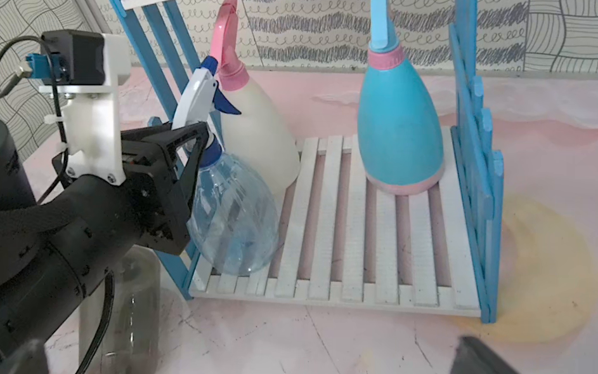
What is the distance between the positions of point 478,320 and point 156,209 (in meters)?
0.285

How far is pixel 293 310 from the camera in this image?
438mm

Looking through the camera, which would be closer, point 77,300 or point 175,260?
point 77,300

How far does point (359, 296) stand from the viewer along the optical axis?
41.2 centimetres

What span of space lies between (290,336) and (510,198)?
0.841ft

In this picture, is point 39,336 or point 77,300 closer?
point 39,336

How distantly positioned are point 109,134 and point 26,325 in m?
0.107

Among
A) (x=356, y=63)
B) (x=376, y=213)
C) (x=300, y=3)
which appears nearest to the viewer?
(x=376, y=213)

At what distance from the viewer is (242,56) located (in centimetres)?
78.1

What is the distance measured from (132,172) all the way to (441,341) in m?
0.287

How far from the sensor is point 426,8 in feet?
1.928

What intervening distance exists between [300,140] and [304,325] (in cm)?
24.9

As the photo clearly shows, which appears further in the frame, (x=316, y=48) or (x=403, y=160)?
(x=316, y=48)

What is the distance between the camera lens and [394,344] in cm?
40.1

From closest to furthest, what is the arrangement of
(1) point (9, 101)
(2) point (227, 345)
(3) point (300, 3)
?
(2) point (227, 345), (3) point (300, 3), (1) point (9, 101)

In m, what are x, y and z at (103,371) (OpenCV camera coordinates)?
(-0.170, 0.145, 0.370)

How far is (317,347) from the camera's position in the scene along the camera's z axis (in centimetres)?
41.1

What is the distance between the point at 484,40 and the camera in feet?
1.948

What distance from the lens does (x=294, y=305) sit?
0.442 m

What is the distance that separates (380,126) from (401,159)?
3.9 cm

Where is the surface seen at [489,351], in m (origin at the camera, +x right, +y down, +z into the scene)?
(0.038, 0.030, 0.098)

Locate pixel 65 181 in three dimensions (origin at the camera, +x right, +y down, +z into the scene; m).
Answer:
(-0.166, -0.003, 0.285)

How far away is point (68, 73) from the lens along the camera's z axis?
0.240 metres
